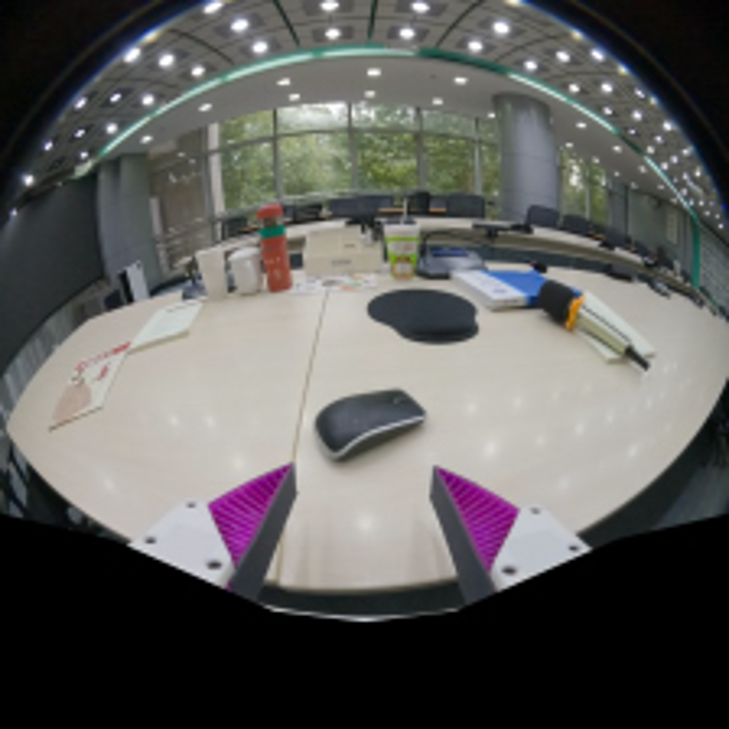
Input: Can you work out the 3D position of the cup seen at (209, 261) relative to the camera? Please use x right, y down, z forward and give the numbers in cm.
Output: -39.5, -25.9, 61.6
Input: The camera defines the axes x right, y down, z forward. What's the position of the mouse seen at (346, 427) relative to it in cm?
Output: -1.7, 5.9, 25.5
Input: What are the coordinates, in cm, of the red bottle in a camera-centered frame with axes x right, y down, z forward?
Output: -21.7, -27.7, 62.6
